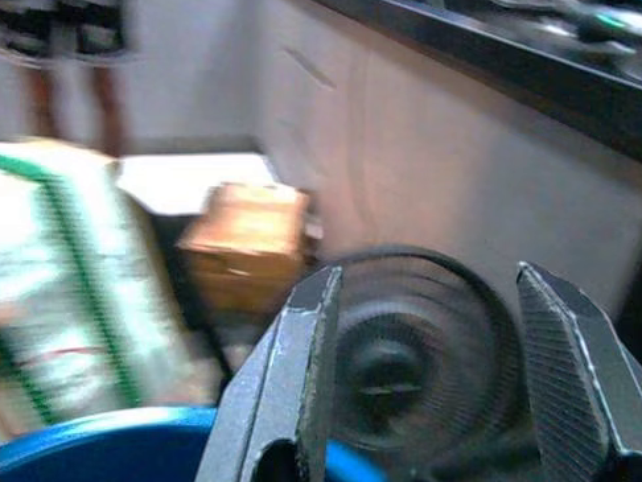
How much further away from here is the point at (477, 324) than the point at (321, 387)?
A) 54.0 cm B) 87.1 cm
A)
Determine the distance from the point at (40, 41) to the point at (477, 324).
A) 60.5 cm B) 111.8 cm
B)
Let me know the depth of the point at (536, 363).
A) 9.3 cm B) 6.1 cm
A)
Give the range difference of the point at (40, 41) relative to the point at (300, 375).
A) 583.5 cm B) 194.1 cm C) 112.0 cm D) 336.6 cm
C)
What's the as-the-crow-flies distance from the point at (538, 424) to the point at (300, 375)?
A) 2.9 cm B) 4.4 cm
B)
The point at (538, 424) is it farther from camera than the point at (502, 312)?
A) No B) Yes
A)
Next, the distance between the point at (321, 387) and the point at (502, 312).
A) 16.8 cm B) 57.7 cm C) 31.2 cm D) 9.1 cm
B)
